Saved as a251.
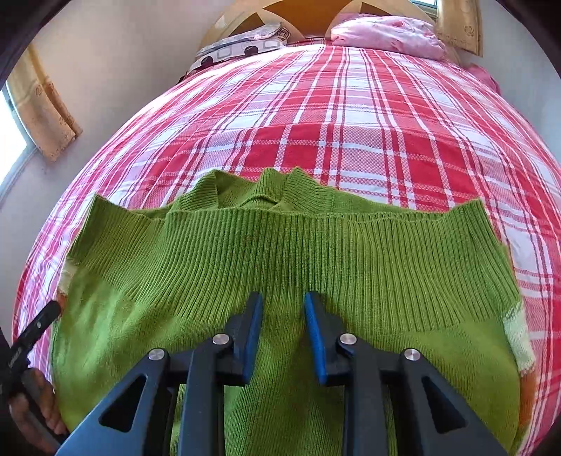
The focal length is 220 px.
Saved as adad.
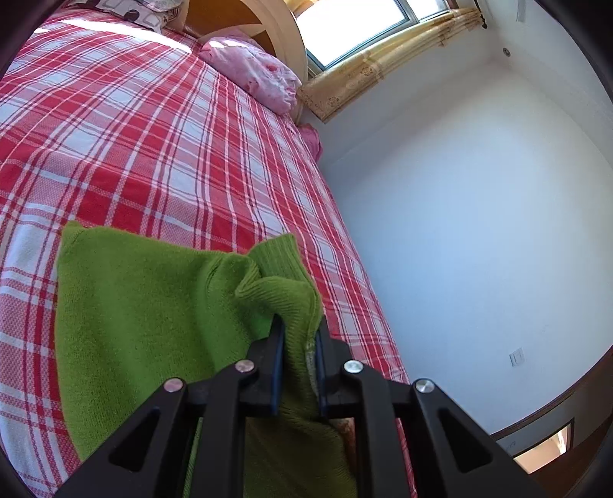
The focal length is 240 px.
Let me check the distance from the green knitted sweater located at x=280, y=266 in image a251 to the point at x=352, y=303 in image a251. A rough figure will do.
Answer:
about 47 mm
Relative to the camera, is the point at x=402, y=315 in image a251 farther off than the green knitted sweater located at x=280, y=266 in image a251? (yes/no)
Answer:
no
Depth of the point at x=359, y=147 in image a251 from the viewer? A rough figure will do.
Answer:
about 187 mm
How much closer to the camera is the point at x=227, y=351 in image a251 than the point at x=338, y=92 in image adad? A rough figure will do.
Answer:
1177 mm
